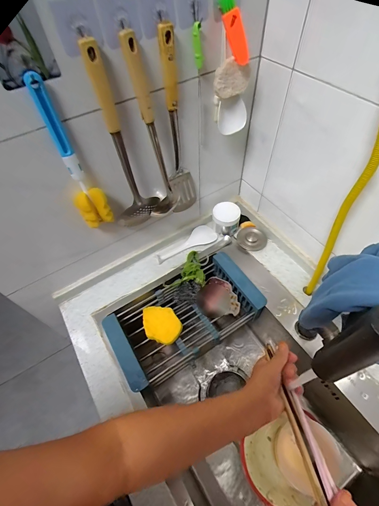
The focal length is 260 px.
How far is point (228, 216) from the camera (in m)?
0.708
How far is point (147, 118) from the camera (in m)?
0.440
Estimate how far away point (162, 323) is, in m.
0.654
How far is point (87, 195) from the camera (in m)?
0.405
